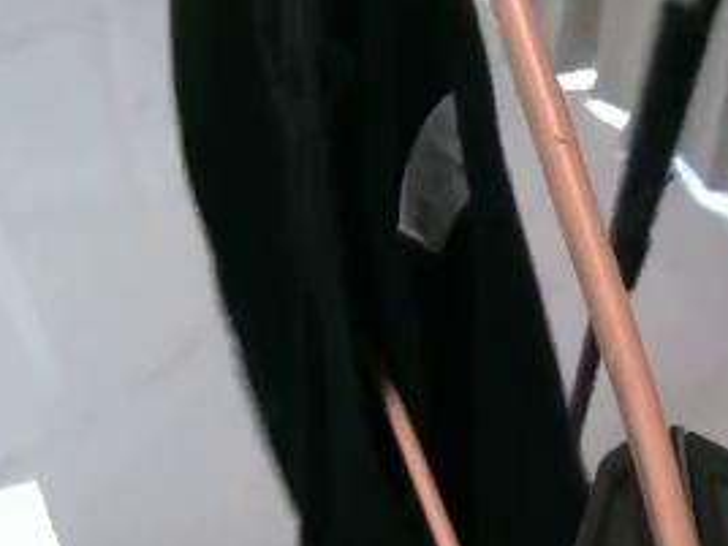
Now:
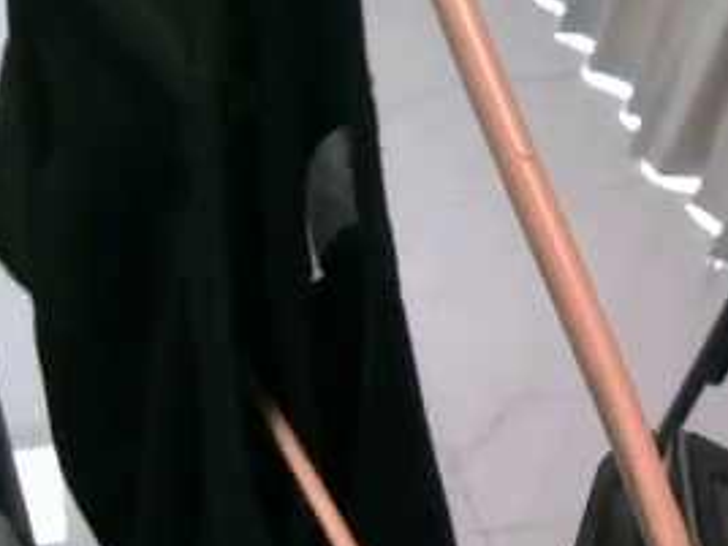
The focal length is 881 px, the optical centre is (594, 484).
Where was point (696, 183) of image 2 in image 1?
[592, 75]
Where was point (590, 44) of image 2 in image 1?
out of view
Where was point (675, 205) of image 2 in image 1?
[576, 102]
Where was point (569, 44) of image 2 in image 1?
out of view
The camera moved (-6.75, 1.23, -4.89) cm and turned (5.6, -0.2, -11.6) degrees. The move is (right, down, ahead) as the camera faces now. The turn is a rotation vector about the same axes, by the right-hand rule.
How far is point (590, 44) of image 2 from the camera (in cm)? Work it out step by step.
In image 1: out of view, so can't triangulate
Estimated depth ≈ 230.5 cm
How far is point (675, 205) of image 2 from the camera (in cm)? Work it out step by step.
In image 1: (576, 102)
Lens distortion: small
With the camera's turn undone = (576, 102) rotated by (-5.6, 0.2, 11.6) degrees = (646, 204)
Disparity in x = 646 - 675 = -29 px
Pixels from centre = 646 - 594 = 52 px
Depth = (focal length · move right - pixels from centre · move ahead) / disparity = (881 · (-6.75) - 52 · (-4.89)) / (-29) = (-5946.75 - (-254.28)) / (-29) = -5692.47 / (-29) = 196.3 cm
